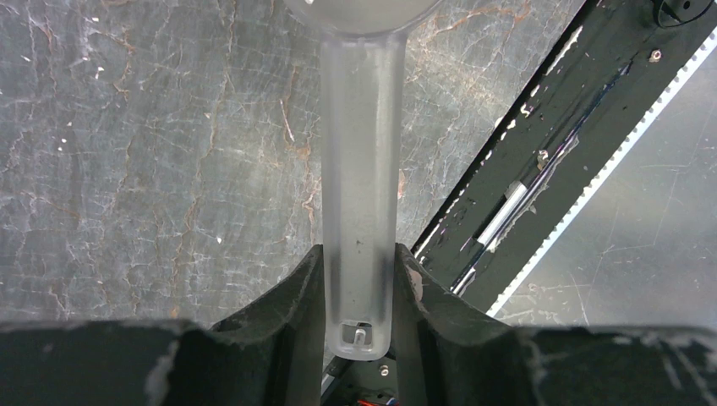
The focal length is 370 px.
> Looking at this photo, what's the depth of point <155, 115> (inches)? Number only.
10.7
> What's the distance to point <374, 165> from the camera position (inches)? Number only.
4.6
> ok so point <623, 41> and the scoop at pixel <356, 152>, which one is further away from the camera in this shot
point <623, 41>
